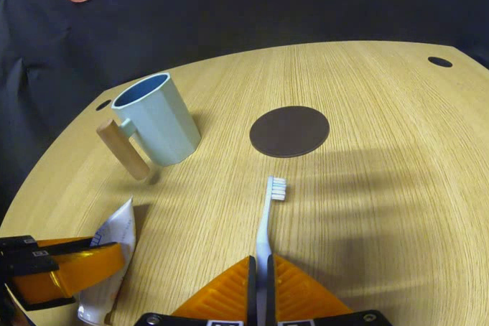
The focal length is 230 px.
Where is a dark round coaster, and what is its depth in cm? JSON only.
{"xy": [289, 131], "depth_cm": 24.7}
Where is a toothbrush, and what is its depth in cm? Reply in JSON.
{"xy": [276, 187], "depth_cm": 19.0}
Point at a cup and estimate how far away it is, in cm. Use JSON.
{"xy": [148, 106], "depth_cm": 19.5}
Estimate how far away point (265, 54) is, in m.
0.451
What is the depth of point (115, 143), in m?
0.178
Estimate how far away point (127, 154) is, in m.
0.191
